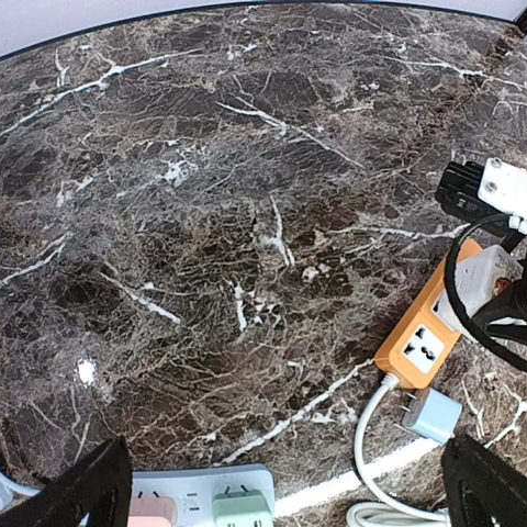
Best lateral move for the gripper to line up with the orange power strip: right.
For the plug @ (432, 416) to line up with the gripper, a person would need to move it in this view to the left.
